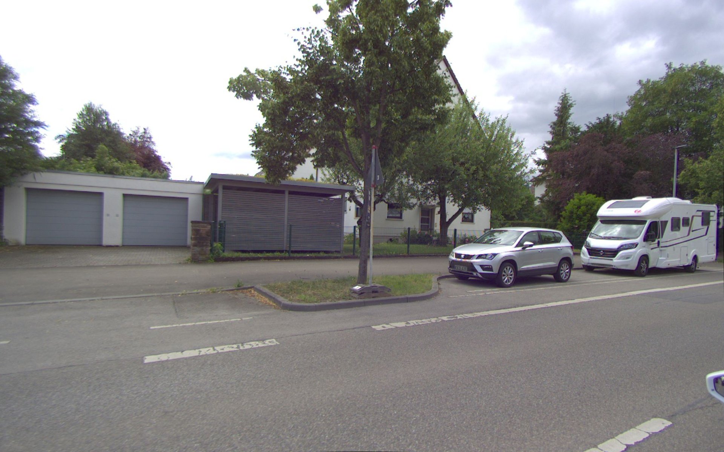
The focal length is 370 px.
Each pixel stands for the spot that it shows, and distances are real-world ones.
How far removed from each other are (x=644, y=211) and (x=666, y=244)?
72.6 inches

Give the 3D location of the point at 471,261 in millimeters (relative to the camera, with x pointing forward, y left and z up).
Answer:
(9954, -2866, -853)

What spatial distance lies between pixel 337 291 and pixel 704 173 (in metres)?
24.6

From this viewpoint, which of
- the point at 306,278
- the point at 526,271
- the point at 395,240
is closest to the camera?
the point at 306,278

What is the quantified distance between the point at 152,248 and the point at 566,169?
2798 cm

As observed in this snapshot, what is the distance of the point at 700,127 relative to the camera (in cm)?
2757

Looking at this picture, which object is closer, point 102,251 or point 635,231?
point 102,251

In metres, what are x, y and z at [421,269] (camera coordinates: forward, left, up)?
(11.44, -1.76, -1.22)

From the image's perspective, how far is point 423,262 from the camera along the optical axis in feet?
43.6

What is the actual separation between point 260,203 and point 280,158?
5086 millimetres

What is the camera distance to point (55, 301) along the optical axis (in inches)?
261

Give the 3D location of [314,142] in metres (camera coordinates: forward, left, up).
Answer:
(8.45, 1.15, 1.88)

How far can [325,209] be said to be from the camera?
1501 cm

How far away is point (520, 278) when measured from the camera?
1104 centimetres

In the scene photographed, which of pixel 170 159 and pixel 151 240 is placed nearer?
pixel 151 240

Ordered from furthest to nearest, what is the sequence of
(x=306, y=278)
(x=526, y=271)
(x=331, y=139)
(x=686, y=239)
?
(x=686, y=239) > (x=526, y=271) > (x=331, y=139) > (x=306, y=278)

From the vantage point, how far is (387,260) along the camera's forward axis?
521 inches

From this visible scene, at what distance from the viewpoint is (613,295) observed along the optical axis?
871 centimetres

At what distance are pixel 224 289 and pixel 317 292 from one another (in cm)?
227

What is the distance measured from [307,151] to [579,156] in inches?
957

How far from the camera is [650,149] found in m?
26.4

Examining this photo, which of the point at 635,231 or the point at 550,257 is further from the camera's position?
the point at 635,231

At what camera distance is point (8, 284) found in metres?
7.39
